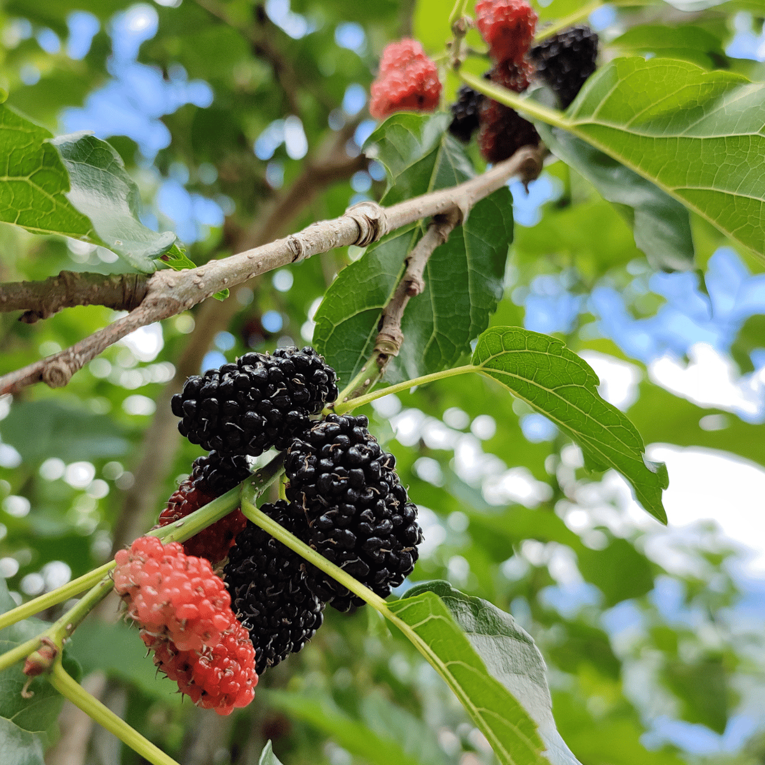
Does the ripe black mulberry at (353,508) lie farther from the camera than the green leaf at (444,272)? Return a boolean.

False

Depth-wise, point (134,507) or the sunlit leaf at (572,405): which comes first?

The sunlit leaf at (572,405).

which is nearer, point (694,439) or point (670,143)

Point (670,143).

